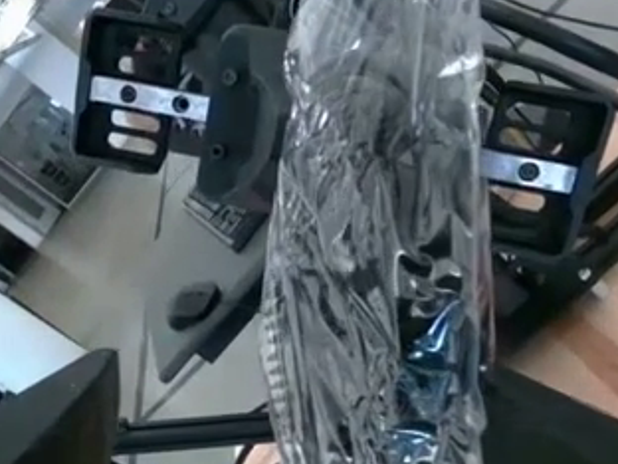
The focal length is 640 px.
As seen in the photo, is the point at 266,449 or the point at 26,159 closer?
the point at 266,449

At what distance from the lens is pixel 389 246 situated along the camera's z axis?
9.7cm

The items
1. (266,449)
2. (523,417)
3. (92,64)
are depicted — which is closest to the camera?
(523,417)

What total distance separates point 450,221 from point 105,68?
0.184 meters

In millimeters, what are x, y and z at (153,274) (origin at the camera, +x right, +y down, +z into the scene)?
(-301, 82, 1212)

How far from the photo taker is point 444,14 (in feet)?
0.310

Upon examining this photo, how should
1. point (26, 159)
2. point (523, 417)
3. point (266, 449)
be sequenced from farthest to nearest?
point (26, 159) → point (266, 449) → point (523, 417)

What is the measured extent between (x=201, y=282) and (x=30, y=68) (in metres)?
4.113

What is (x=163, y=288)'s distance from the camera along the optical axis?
1.121 meters

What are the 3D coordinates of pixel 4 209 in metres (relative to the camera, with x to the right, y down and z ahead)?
(-2.271, -0.175, 4.562)

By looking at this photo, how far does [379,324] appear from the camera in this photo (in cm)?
9.8

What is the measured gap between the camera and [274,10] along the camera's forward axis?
0.309m

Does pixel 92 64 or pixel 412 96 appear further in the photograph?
pixel 92 64

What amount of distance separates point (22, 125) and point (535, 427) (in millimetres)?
5067

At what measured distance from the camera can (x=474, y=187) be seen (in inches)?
3.75

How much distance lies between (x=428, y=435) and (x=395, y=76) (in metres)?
0.053

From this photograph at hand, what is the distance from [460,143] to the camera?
0.095 m

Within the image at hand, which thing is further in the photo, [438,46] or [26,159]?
[26,159]

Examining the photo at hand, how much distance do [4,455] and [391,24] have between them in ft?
0.253

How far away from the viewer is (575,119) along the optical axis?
0.750 feet

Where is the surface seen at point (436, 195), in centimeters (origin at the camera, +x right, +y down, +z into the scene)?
(1.8, -0.5, 9.5)

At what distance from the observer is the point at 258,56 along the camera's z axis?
21.3 centimetres

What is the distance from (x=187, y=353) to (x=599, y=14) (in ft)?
7.081
